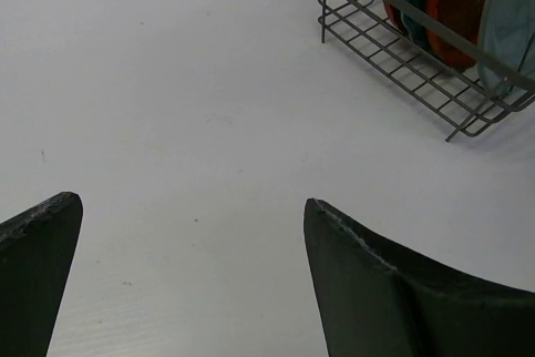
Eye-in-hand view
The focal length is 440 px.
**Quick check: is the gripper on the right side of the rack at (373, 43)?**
no

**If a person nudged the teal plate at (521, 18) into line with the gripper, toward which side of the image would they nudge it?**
left

